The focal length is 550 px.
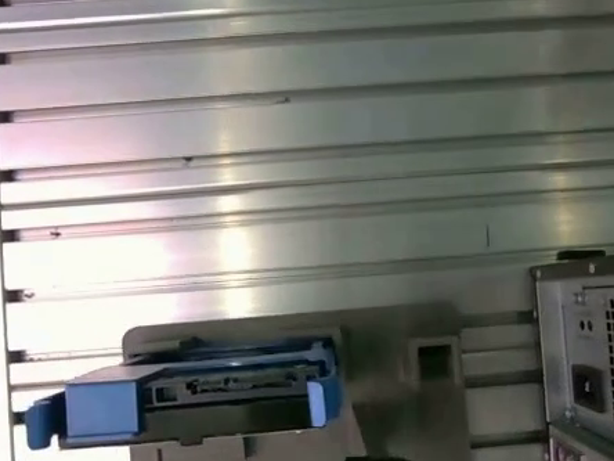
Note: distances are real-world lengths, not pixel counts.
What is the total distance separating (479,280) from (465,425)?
0.096m

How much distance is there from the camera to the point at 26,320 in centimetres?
36.7

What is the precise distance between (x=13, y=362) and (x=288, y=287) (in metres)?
0.189

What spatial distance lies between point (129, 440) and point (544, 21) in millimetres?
367

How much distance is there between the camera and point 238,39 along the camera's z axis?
1.266 ft

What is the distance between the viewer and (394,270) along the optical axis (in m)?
0.363

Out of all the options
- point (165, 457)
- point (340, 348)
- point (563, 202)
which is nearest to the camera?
point (340, 348)

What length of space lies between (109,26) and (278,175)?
154mm

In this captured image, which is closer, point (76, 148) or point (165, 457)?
point (165, 457)

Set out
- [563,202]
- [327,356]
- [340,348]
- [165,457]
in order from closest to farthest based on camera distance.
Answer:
[327,356] → [340,348] → [165,457] → [563,202]

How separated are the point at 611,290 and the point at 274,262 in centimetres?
20.3

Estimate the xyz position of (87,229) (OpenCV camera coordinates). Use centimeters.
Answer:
(-14.6, 0.0, 37.5)

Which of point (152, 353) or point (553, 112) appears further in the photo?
point (553, 112)

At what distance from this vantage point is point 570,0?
15.01 inches

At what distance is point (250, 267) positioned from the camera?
1.203 ft

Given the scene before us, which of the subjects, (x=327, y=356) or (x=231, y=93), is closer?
(x=327, y=356)

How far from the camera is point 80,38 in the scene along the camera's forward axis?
1.277ft

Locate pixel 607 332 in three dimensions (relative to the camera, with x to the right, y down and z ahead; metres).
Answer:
(0.164, 0.056, 0.286)

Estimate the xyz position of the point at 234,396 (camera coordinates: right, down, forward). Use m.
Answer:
(-0.027, 0.063, 0.204)

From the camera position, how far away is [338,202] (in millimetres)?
370

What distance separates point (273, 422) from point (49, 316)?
0.229 meters

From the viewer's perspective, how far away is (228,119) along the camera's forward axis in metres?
0.379

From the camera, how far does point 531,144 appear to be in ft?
1.215
